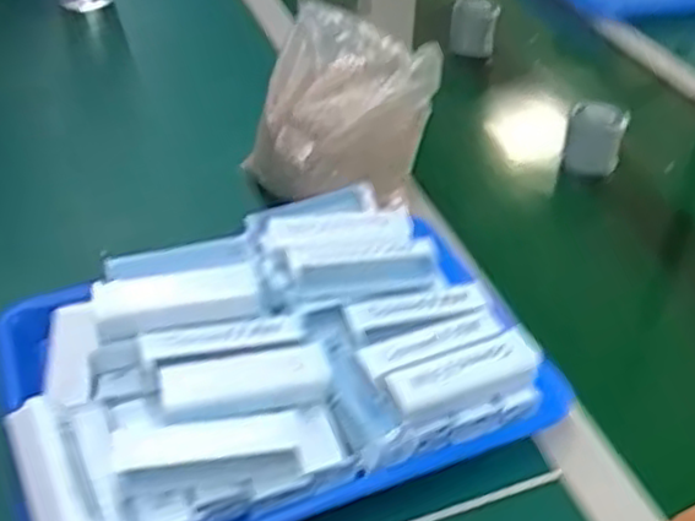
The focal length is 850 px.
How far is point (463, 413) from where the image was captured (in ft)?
1.78

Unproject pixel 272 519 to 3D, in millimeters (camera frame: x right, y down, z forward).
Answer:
(-41, 146, 492)

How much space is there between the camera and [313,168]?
0.70 m

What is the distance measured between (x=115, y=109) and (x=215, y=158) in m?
0.18

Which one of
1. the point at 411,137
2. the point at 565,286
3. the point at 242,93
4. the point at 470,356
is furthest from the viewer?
the point at 242,93

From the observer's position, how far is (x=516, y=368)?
546 millimetres

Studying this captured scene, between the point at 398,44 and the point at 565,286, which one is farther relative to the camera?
the point at 565,286

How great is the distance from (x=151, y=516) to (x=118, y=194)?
1083mm

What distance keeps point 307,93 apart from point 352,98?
40 mm

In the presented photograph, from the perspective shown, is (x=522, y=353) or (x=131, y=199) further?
(x=131, y=199)

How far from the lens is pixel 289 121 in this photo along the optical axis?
0.70 metres

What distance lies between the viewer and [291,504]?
50.0 cm

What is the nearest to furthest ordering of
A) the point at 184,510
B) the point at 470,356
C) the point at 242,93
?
the point at 184,510
the point at 470,356
the point at 242,93

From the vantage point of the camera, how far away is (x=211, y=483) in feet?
1.64

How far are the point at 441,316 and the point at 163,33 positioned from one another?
0.97 m

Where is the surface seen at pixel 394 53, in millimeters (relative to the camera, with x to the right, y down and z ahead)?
(39, -173, 706)

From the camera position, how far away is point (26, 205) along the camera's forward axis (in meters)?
1.50

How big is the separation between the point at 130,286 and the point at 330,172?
0.20 meters

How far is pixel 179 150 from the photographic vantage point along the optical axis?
1.49 metres

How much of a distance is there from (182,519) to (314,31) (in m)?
0.43

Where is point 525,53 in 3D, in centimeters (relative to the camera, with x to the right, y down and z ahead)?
(31.1, -36.3, 145.4)

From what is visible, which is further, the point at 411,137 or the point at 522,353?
the point at 411,137

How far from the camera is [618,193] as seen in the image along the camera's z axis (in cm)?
122.2
